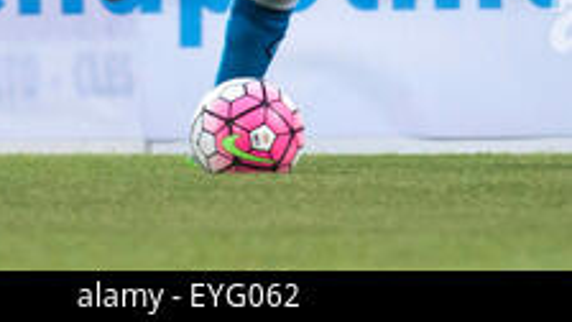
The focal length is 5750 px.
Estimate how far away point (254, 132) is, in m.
14.531
